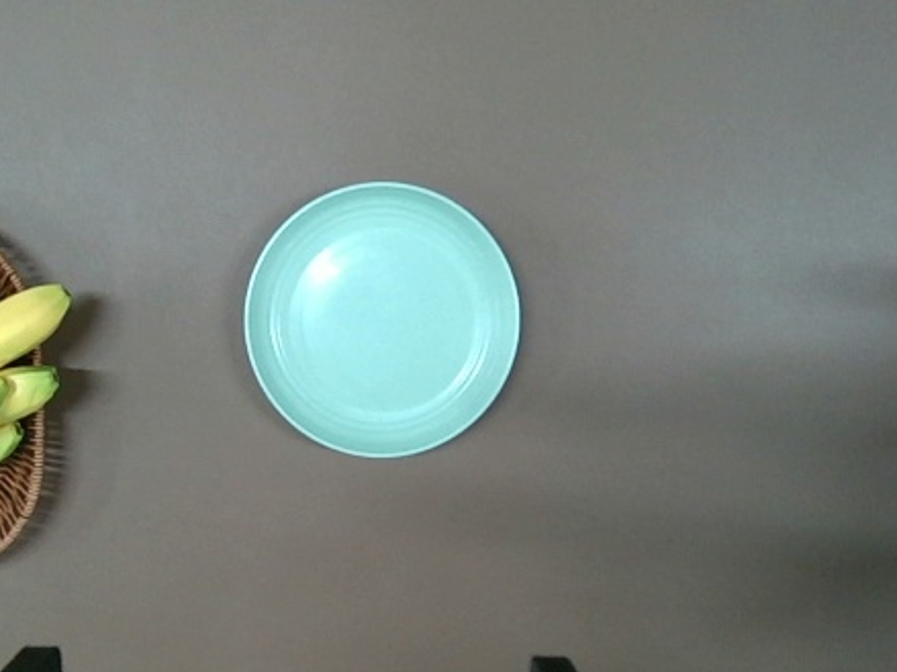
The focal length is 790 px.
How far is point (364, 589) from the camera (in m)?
0.63
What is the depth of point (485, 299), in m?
0.58
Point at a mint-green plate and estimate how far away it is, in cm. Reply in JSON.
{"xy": [383, 309], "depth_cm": 59.0}
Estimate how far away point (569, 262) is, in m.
0.59
